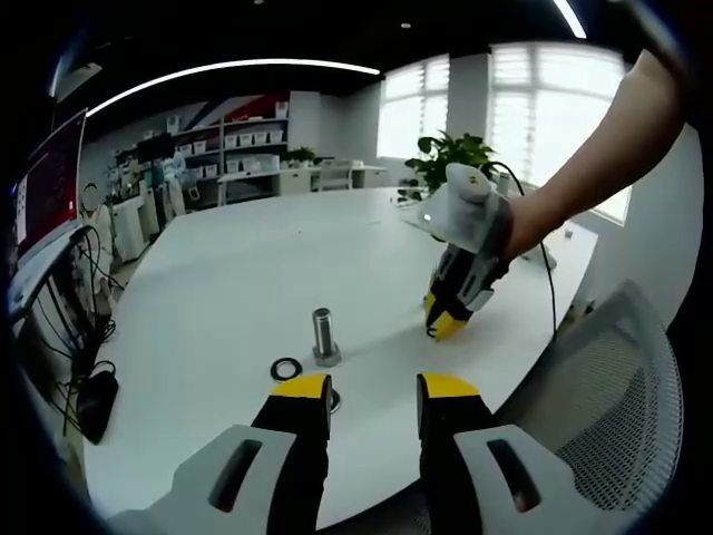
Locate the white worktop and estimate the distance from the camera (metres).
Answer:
[223,301], 0.329 metres

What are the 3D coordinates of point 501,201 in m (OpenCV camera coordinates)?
(0.123, -0.065, 0.189)

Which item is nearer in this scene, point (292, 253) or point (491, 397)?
point (491, 397)

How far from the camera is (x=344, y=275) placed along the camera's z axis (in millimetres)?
426

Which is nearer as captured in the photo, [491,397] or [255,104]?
[491,397]

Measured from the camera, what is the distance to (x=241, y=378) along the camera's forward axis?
0.702ft

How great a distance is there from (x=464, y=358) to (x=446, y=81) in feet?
12.271

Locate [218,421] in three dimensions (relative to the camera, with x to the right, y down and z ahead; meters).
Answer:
(-0.149, 0.148, 0.161)

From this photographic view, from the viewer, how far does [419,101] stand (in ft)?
9.835

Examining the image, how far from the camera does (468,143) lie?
33.97 inches

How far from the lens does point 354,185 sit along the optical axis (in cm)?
320.6

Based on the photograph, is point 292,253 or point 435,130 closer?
point 292,253

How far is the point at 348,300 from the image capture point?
0.360 meters

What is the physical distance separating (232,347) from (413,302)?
0.272 meters

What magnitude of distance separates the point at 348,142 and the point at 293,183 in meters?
2.878

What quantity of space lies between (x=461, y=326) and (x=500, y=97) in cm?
298.9

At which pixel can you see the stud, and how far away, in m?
[324, 336], 0.230 m

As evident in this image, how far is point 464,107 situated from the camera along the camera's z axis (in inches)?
90.43

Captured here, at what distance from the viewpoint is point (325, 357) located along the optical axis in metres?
0.242
